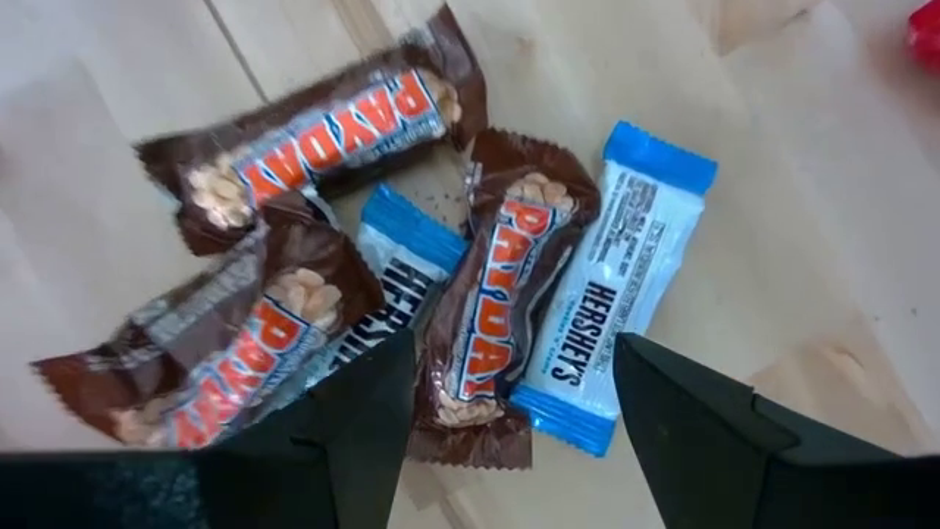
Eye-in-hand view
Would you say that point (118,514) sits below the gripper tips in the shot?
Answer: Yes.
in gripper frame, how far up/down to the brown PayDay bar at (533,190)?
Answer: 3.1 centimeters up.
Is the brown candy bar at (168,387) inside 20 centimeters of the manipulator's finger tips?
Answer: Yes.
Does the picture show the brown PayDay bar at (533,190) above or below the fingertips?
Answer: Above.
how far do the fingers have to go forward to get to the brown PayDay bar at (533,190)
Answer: 3.3 centimeters.
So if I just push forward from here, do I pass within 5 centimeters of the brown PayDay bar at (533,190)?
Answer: Yes.
